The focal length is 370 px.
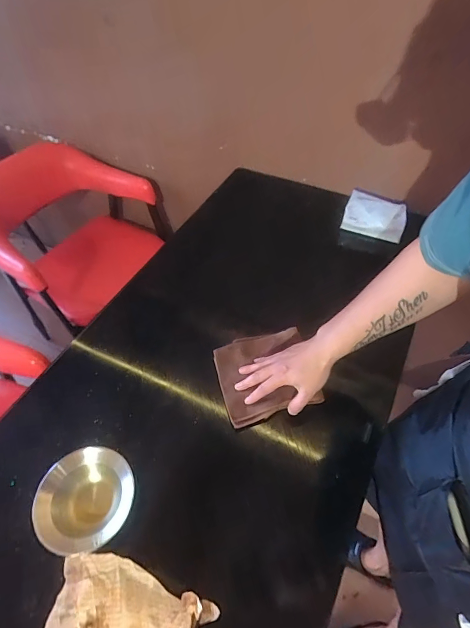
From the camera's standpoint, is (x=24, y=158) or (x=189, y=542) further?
(x=24, y=158)

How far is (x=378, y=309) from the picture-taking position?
20.35 inches

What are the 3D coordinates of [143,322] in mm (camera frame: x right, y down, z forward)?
(-356, 34, 1455)

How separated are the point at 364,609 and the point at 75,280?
4.396ft

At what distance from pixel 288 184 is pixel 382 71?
1.105 ft

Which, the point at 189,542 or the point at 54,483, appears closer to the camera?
the point at 54,483

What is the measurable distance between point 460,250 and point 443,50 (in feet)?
2.077

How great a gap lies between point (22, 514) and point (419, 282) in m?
0.659

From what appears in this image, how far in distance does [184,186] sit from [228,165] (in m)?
0.179

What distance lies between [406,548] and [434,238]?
500 mm

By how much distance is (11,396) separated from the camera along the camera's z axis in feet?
3.487

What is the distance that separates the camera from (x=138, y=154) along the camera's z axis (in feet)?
4.035

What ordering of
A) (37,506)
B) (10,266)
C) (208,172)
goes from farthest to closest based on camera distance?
(208,172)
(10,266)
(37,506)

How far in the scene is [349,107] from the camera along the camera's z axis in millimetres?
932

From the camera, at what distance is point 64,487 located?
1.752ft

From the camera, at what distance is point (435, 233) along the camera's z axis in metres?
0.431

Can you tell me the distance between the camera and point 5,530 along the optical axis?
0.550m

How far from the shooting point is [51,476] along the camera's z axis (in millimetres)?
524

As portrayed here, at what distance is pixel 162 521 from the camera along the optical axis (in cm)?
91.9

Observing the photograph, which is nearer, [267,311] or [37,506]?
[37,506]

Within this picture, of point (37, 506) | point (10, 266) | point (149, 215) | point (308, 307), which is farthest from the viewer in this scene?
point (308, 307)

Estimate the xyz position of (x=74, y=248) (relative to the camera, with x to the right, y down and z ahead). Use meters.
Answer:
(-0.573, -0.234, 1.334)

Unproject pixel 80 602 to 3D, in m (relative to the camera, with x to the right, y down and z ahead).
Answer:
(-0.172, 0.322, 0.416)
